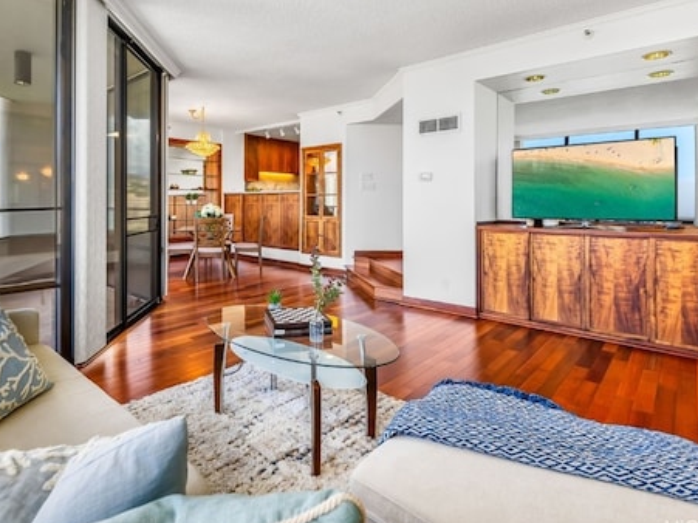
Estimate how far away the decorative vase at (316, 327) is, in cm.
221.7
